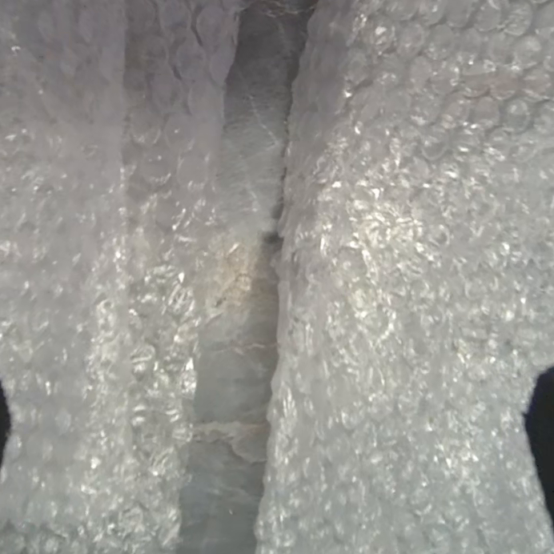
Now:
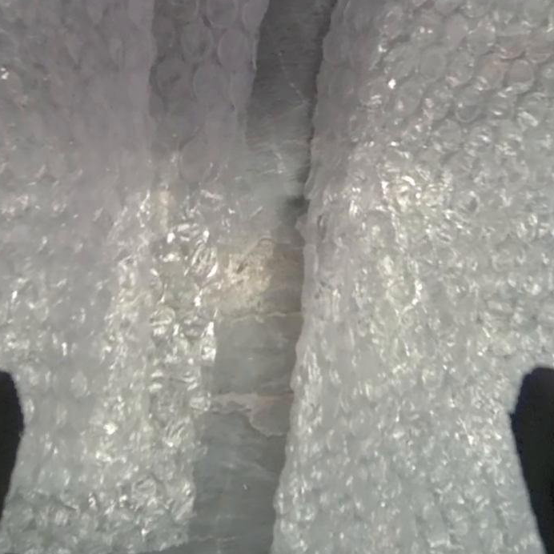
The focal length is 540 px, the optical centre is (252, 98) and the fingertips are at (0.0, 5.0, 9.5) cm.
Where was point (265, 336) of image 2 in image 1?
[245, 367]
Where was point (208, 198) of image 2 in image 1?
[182, 241]
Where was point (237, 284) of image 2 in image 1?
[216, 318]
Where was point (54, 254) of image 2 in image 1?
[36, 298]
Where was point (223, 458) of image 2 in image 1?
[208, 484]
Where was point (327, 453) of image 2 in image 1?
[304, 481]
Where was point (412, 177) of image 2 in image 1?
[381, 213]
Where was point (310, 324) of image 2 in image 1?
[285, 360]
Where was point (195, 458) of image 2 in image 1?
[180, 485]
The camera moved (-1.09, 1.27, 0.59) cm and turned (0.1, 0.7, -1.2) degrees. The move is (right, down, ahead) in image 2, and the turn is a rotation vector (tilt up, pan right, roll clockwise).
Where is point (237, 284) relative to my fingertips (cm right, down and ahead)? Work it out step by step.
In image 1: (216, 318)
Lens distortion: small
With the camera's turn undone = (216, 318) rotated by (-0.1, -0.7, 1.2) degrees = (205, 318)
Shift in y = 318 - 284 = 34 px
Pixels from centre = 318 - 98 = 220 px
Depth = (focal length * move down - pixels from centre * move ahead) / shift = (540 * 1.27 - 220 * 0.59) / 34 = (685.8 - 129.8) / 34 = 556 / 34 = 16.4 cm
Right of the camera: about -0.5 cm
Down from the camera: about 5.3 cm
Offset = (right, down, depth) - fingertips = (-0.5, 5.3, 16.4) - (0.0, 5.0, 9.5) = (-0.5, 0.3, 6.9) cm
Is that point where the fingertips would close? no
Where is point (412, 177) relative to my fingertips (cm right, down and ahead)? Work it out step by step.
In image 1: (381, 213)
Lens distortion: small
With the camera's turn undone = (381, 213) rotated by (-0.1, -0.7, 1.2) degrees = (372, 216)
Shift in x = 372 - 412 = -40 px
Pixels from centre = 372 - 252 = 120 px
Depth = (focal length * move right - pixels from centre * move ahead) / shift = (540 * (-1.09) - 120 * 0.59) / (-40) = (-588.6 - 70.8) / (-40) = -659.4 / (-40) = 16.5 cm
Right of the camera = (x - centre x) * depth / focal length = (412 - 252) * 16.5 / 540 = 4.9 cm
Down from the camera = (y - centre y) * depth / focal length = (177 - 98) * 16.5 / 540 = 2.4 cm
Offset = (right, down, depth) - fingertips = (4.9, 2.4, 16.5) - (0.0, 5.0, 9.5) = (4.9, -2.6, 7.0) cm
Is that point where the fingertips would close? no
